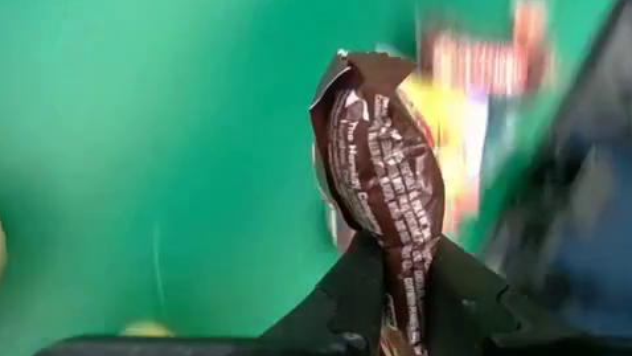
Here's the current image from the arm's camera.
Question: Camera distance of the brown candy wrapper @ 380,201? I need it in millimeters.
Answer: Around 84 millimeters.

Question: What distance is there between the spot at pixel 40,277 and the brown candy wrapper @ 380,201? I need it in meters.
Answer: ~0.192 meters

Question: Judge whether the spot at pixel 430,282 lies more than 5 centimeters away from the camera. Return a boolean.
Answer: True

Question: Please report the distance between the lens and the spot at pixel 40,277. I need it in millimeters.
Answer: It's about 206 millimeters away.

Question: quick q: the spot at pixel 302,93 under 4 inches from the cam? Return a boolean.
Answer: False

